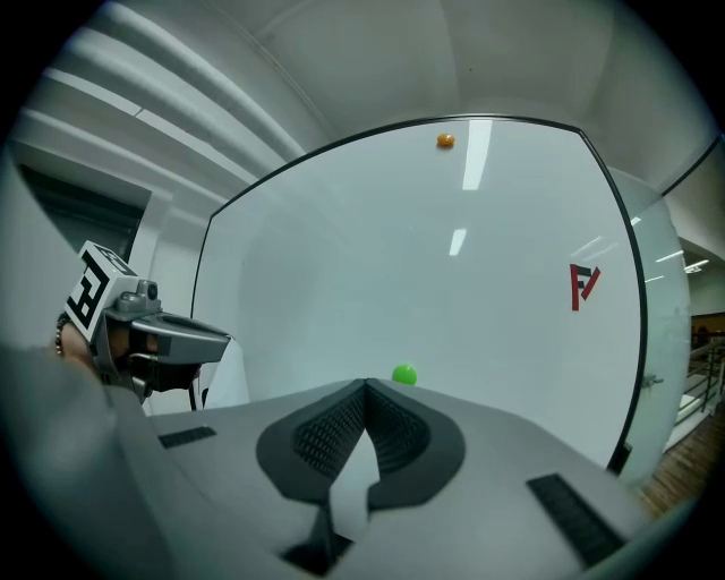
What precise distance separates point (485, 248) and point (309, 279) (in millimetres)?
258

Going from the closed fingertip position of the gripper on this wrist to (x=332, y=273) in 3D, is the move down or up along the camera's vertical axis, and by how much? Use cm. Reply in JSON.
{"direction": "up", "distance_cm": 8.1}

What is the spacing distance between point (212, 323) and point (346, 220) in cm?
49.0

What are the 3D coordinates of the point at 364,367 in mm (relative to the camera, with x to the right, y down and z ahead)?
(-1, 101, 215)

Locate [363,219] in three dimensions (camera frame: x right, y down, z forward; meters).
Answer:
(-0.003, -0.113, 0.253)

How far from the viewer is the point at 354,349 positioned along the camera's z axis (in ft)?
0.737

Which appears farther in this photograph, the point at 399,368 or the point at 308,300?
the point at 308,300

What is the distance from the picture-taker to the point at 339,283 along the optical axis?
0.820 ft

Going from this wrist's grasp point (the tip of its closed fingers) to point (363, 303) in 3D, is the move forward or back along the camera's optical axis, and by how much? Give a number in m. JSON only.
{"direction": "forward", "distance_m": 0.124}

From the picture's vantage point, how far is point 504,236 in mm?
173

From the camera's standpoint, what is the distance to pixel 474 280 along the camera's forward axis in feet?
0.597

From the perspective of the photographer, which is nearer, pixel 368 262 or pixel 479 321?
pixel 479 321

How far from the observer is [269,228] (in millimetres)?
347

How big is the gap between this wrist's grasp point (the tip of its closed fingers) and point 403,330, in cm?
11.2

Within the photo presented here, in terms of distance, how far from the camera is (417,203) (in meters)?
0.224

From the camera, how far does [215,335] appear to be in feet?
0.464

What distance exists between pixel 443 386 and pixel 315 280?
235 millimetres

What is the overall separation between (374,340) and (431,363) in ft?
0.247

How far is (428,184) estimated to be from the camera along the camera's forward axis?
0.726ft

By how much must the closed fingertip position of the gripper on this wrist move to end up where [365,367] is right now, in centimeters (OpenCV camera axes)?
(0.7, 4.7, 10.8)

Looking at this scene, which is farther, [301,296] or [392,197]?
[301,296]

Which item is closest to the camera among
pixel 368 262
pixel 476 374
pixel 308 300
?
pixel 476 374

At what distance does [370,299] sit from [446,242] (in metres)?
0.123

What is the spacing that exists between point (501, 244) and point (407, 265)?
12.3 cm

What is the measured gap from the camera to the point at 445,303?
0.191 metres

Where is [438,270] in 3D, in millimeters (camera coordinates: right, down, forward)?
(91, -27, 200)

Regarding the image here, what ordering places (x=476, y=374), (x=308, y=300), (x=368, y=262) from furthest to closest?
(x=308, y=300) → (x=368, y=262) → (x=476, y=374)
